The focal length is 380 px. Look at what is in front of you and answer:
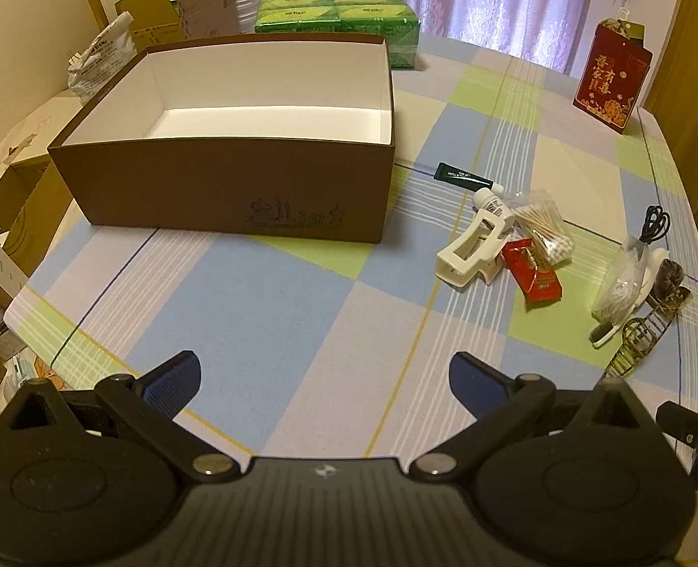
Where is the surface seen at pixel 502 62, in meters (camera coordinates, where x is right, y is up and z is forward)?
(0.313, 0.431, 0.620)

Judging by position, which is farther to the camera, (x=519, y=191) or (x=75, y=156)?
(x=519, y=191)

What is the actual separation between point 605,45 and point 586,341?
1.590 feet

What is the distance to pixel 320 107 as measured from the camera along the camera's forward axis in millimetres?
498

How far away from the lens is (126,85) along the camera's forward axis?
1.273 feet

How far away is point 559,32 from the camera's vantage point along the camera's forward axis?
1124 mm

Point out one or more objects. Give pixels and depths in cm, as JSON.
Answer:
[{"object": "empty brown box", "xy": [232, 182], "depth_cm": 31.3}, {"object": "dark tube", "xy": [462, 178], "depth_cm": 41.4}]

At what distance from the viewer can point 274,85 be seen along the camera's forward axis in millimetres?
471

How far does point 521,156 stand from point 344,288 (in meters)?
0.315

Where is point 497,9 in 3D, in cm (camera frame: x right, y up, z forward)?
(63.5, 110.1, 117.4)

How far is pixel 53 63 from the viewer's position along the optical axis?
3.464 ft

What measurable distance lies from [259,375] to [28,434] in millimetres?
243

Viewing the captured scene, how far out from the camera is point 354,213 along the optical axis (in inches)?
13.21

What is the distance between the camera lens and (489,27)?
1.257 metres

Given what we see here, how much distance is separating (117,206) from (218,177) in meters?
0.139

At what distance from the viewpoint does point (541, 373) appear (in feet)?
0.971

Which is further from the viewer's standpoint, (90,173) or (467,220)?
(467,220)

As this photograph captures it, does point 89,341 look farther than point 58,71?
No
